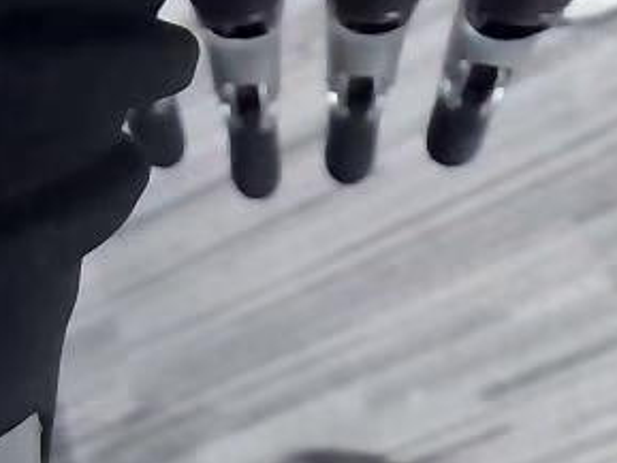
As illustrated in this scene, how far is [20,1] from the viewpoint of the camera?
0.054m

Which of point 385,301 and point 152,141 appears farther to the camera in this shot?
point 385,301

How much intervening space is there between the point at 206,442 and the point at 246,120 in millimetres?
511

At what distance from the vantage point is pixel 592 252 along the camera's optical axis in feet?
1.800

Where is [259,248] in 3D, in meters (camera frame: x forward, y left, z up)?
(0.633, 0.047, -0.017)

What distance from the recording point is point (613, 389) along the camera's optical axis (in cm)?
52.1

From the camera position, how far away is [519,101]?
0.595 metres

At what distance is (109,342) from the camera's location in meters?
0.657

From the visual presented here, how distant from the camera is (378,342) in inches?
22.81

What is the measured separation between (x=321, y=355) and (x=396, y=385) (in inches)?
2.92

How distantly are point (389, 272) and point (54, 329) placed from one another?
0.526 metres

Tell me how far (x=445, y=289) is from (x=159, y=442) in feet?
1.027

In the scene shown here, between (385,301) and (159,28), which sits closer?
(159,28)

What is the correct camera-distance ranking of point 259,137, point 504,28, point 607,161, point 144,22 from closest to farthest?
1. point 144,22
2. point 504,28
3. point 259,137
4. point 607,161

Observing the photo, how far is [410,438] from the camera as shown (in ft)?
1.818

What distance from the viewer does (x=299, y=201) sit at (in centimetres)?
63.2

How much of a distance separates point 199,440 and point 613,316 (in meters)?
0.391

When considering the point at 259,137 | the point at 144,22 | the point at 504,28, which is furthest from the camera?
the point at 259,137

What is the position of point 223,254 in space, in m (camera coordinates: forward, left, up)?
(0.643, 0.085, -0.024)

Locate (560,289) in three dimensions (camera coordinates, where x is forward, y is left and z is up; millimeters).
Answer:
(549, -220, -50)

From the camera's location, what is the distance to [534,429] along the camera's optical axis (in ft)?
1.740

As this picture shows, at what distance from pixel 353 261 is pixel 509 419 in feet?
0.644

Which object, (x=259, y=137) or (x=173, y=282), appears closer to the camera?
(x=259, y=137)
